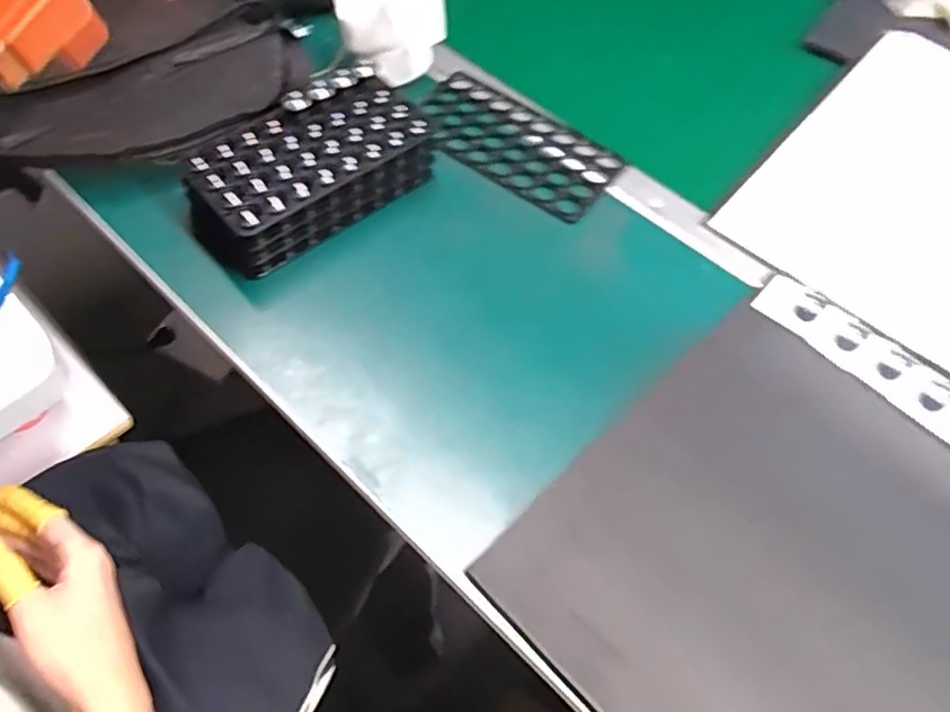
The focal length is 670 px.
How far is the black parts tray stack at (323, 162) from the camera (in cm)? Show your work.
Edge pixels: (193, 233), (414, 105)
Actual size ≈ 21.1 cm
Size in pixels = √((414 − 193)² + (233 − 105)²) = 255 px
Depth = focal length × actual size ÷ size in pixels = 670 × 21.1 ÷ 255 = 55.4 cm
